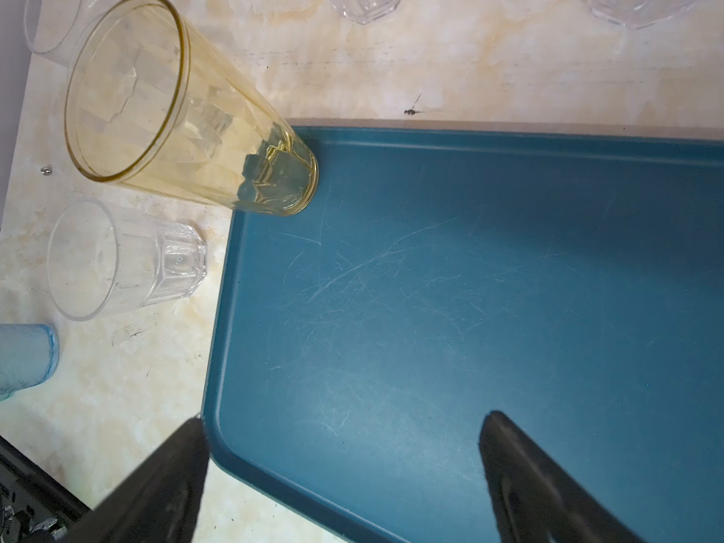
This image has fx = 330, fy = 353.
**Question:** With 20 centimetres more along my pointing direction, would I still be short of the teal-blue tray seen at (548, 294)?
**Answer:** no

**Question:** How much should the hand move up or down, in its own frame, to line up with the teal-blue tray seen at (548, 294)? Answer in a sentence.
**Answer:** In gripper coordinates, the vertical correction needed to align with the teal-blue tray seen at (548, 294) is 2.6 centimetres down.

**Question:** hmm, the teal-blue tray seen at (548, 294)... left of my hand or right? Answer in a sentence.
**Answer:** Relative to my fingers, the teal-blue tray seen at (548, 294) is on my right.

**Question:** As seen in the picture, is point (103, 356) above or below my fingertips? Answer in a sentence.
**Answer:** In the picture, point (103, 356) is above the fingertips.

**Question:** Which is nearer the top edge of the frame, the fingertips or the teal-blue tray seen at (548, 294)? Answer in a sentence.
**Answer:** The teal-blue tray seen at (548, 294) is nearer the top of the frame than the fingertips.

